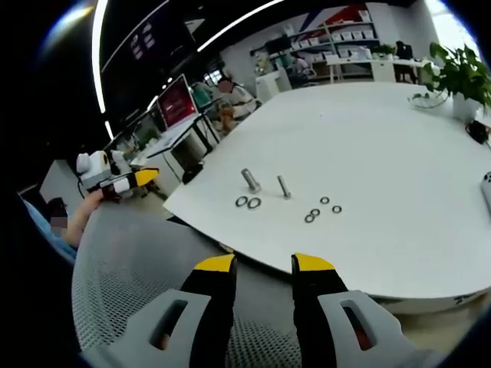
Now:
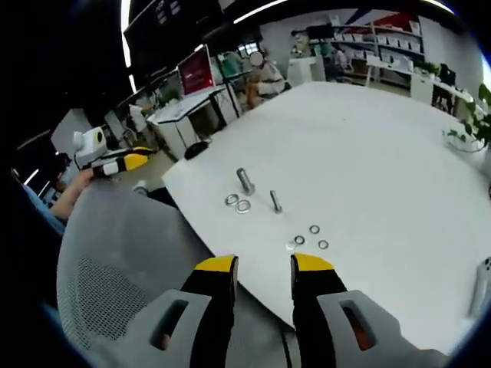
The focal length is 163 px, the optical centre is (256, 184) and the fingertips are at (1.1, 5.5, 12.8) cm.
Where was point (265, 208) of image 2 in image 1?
[275, 199]
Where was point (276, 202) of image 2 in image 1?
[284, 188]
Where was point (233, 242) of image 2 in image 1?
[251, 235]
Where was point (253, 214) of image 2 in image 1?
[265, 206]
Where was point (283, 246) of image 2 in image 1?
[299, 222]
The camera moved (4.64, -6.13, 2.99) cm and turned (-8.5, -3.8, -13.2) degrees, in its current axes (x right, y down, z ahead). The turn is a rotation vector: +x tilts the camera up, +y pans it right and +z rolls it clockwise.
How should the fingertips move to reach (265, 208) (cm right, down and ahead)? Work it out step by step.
Same point in image 1: (275, 199)
Lens distortion: small
With the camera's turn undone = (275, 199) rotated by (8.5, 3.8, 13.2) degrees = (285, 180)
Disparity in y = 180 - 208 = -28 px
Pixels from centre = 180 - 184 = -4 px
Depth = (focal length * move down - pixels from centre * move ahead) / disparity = (163 * (-6.13) - (-4) * 2.99) / (-28) = (-999.19 - (-11.96)) / (-28) = -987.23 / (-28) = 35.3 cm
Right of the camera ≈ 2.1 cm
Down from the camera ≈ 5.4 cm
Offset = (right, down, depth) - fingertips = (2.1, 5.4, 35.3) - (1.1, 5.5, 12.8) = (1.0, -0.1, 22.5) cm
Between the fingers? no
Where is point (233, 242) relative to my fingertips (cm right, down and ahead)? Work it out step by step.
Same point in image 1: (251, 235)
Lens distortion: small
With the camera's turn undone = (251, 235) rotated by (8.5, 3.8, 13.2) degrees = (253, 208)
Disparity in y = 208 - 242 = -34 px
Pixels from centre = 208 - 184 = 24 px
Depth = (focal length * move down - pixels from centre * move ahead) / disparity = (163 * (-6.13) - 24 * 2.99) / (-34) = (-999.19 - 71.76) / (-34) = -1070.95 / (-34) = 31.5 cm
Right of the camera ≈ -4.6 cm
Down from the camera ≈ 11.9 cm
Offset = (right, down, depth) - fingertips = (-4.6, 11.9, 31.5) - (1.1, 5.5, 12.8) = (-5.7, 6.4, 18.7) cm
Between the fingers? no
